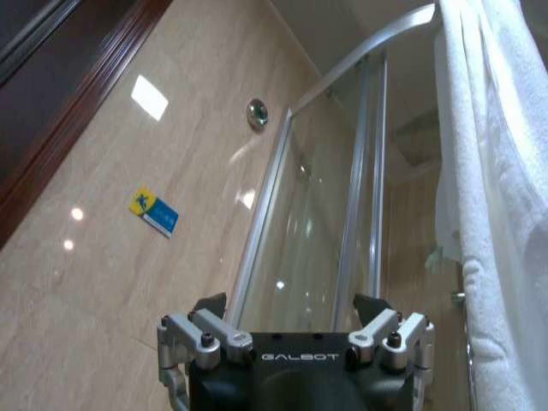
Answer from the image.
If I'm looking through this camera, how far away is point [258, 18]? The depth is 120.5cm.
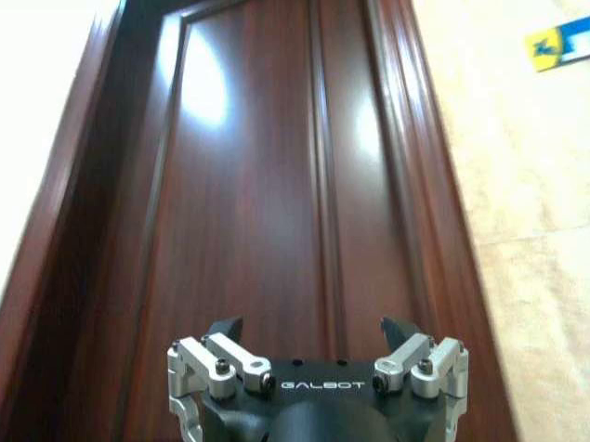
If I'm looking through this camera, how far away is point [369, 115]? The depth is 64.4cm.
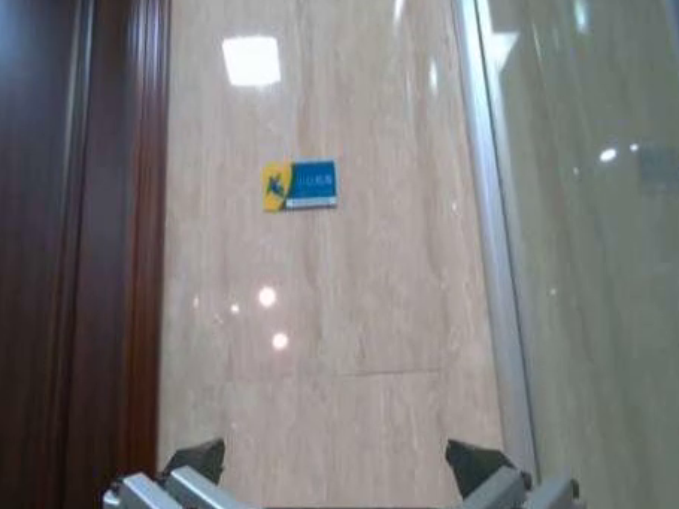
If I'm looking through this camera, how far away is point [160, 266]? The depth is 71.8cm.
